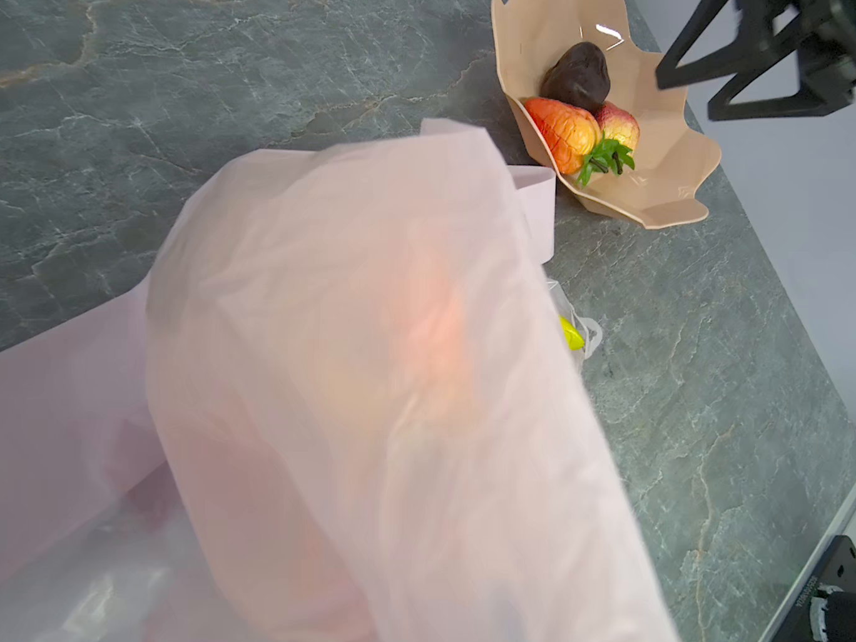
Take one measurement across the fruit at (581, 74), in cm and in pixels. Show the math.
Physical size: about 5.4 cm
Endpoints: (554, 65), (610, 84)
Size in the image = sqrt((610 - 554)^2 + (84 - 65)^2) = 59 px
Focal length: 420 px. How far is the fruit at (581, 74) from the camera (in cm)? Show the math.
Distance = focal length * physical size / size in the image = 420 * 5.4 / 59 = 38.4 cm
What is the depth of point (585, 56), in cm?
37.5
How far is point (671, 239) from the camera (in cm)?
45.8
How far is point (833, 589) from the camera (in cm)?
39.4
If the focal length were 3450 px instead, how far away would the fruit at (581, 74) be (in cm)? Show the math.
Distance = focal length * physical size / size in the image = 3450 * 5.4 / 59 = 315.8 cm
